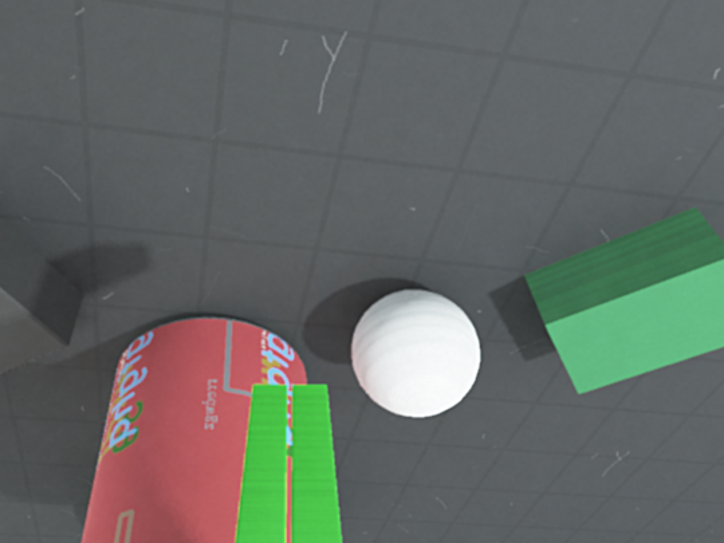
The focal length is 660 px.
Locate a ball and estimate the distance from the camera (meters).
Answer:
(414,353), 0.208 meters

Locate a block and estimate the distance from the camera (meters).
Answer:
(641, 300), 0.219 meters

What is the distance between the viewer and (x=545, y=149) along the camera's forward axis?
20.4 centimetres

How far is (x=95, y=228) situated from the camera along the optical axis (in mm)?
204

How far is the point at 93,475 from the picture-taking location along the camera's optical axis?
302 mm

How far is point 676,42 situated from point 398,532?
283mm

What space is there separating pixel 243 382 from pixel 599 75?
5.53 inches

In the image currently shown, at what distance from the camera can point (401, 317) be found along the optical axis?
0.21 meters

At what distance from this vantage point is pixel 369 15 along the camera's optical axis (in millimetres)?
169

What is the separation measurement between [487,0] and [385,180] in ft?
0.19

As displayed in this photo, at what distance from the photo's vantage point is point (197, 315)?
236mm

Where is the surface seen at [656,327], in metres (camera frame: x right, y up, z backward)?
(0.096, -0.019, -0.229)

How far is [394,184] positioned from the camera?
206mm

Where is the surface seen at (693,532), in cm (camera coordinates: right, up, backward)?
(18.8, -14.9, -39.8)

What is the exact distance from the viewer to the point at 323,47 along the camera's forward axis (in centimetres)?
17.3

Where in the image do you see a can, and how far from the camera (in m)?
(180,459), 0.189 m
